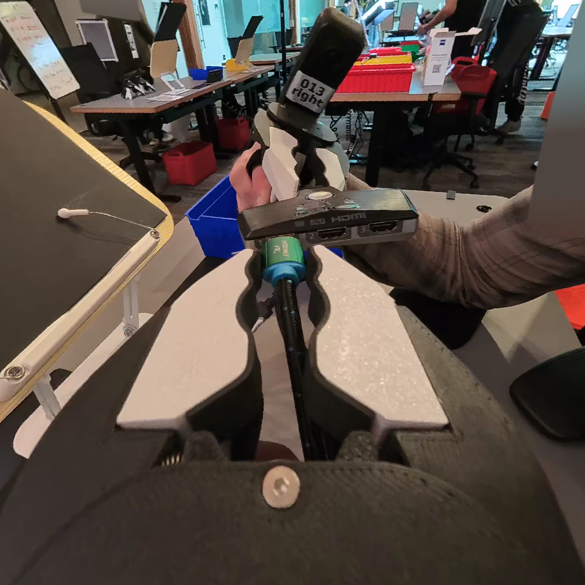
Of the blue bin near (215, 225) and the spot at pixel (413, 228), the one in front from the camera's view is the spot at pixel (413, 228).
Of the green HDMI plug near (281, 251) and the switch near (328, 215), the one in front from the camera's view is the green HDMI plug.
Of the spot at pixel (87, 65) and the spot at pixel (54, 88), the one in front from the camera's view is the spot at pixel (54, 88).
